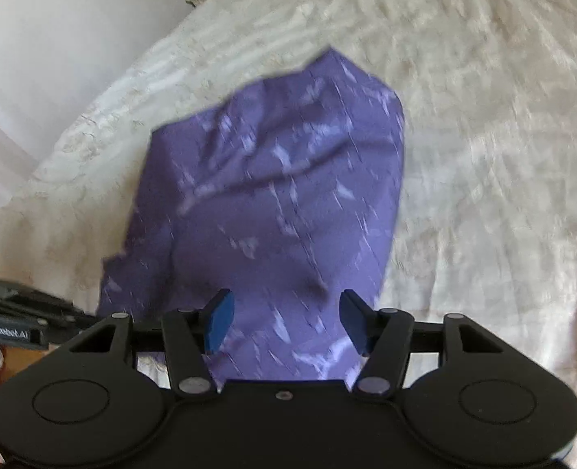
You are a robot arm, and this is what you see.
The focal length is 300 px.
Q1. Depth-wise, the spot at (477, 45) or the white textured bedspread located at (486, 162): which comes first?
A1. The white textured bedspread located at (486, 162).

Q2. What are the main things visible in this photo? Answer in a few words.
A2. Patterned cloth, pale textured fabric, black gripper

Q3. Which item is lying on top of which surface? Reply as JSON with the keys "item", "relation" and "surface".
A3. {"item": "purple patterned cloth", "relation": "on", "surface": "pale textured fabric"}

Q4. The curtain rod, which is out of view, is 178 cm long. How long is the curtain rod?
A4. The curtain rod is 178 cm long.

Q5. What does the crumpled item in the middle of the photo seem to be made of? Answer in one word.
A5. Fabric

